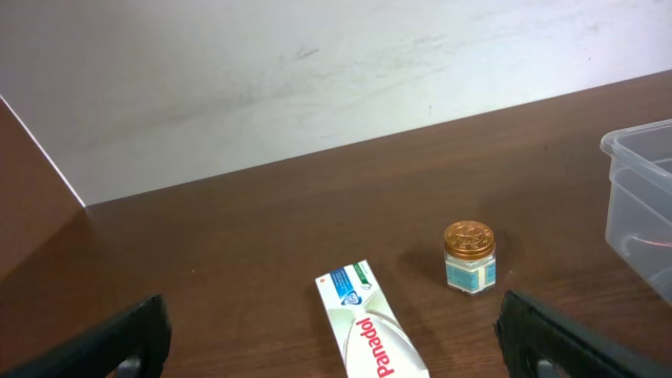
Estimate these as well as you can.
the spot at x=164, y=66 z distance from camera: 56.8 centimeters
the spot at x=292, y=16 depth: 53.3 centimeters
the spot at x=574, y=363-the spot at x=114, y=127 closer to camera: the spot at x=574, y=363
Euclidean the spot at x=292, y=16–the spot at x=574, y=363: 57.1 centimeters
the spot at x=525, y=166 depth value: 43.6 centimeters
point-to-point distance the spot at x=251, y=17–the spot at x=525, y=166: 45.8 centimeters
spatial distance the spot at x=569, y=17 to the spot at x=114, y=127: 79.4 centimeters
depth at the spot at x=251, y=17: 53.3 centimeters
